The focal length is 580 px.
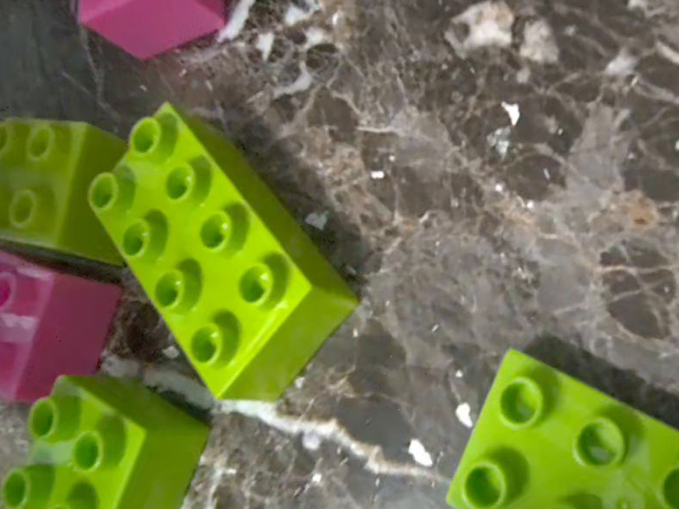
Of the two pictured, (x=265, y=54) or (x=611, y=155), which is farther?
(x=265, y=54)

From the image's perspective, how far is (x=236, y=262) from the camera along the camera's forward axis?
0.457 feet

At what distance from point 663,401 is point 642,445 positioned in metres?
0.015

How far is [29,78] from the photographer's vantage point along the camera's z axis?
0.229m

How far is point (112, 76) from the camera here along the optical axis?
0.207 meters

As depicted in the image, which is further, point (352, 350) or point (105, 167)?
point (105, 167)

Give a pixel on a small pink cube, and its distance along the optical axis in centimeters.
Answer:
(16, 321), 17.5 centimeters

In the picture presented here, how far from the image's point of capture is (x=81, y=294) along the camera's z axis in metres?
0.177

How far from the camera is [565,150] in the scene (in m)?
0.121

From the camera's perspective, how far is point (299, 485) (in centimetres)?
14.1

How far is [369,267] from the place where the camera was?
143mm

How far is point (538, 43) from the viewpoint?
13.0cm

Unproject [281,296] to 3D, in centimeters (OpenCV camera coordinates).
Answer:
(-1.1, 0.9, 13.0)

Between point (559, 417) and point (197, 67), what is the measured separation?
0.460 feet

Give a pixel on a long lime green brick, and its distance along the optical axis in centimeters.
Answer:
(635, 501), 8.8 centimeters

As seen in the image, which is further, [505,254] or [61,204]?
[61,204]

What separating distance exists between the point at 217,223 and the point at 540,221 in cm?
7.2

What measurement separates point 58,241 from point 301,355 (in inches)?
2.80

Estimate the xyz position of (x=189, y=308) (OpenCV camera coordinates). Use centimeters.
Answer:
(-3.1, 1.2, 14.3)
